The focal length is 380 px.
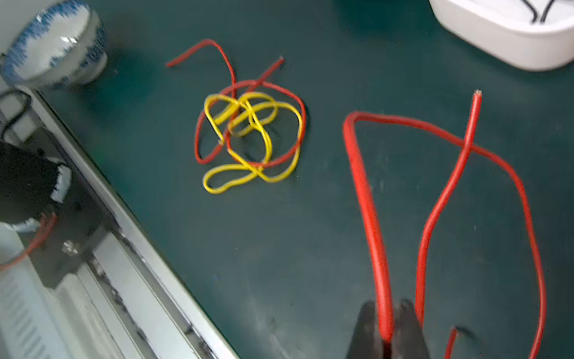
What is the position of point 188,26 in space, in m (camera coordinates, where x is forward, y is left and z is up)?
(0.501, 0.119, 0.181)

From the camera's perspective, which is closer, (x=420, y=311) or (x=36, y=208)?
(x=420, y=311)

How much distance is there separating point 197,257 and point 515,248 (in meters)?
0.25

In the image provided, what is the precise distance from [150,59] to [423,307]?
0.42 meters

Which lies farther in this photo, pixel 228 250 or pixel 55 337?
pixel 55 337

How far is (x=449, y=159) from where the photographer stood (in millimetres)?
277

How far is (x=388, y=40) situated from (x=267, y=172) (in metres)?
0.16

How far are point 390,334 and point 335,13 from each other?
0.36 metres

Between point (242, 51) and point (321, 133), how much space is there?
15.5 centimetres

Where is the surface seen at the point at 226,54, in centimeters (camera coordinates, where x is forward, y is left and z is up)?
(44.7, 6.5, 13.3)

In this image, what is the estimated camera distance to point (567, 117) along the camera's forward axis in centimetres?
24.0

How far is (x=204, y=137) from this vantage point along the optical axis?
0.41m

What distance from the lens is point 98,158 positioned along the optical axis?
1.573ft

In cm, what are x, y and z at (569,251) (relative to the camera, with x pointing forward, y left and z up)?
(21.9, -17.8, -4.6)

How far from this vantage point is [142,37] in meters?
0.54

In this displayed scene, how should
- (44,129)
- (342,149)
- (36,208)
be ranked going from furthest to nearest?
(44,129)
(36,208)
(342,149)

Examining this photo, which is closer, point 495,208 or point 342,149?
point 495,208

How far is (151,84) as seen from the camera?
1.604ft

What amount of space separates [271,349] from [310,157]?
0.448ft

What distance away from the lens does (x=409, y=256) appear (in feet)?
0.89

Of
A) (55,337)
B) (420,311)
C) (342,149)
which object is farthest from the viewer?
(55,337)

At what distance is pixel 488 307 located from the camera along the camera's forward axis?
236mm

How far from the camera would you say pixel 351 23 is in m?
0.38
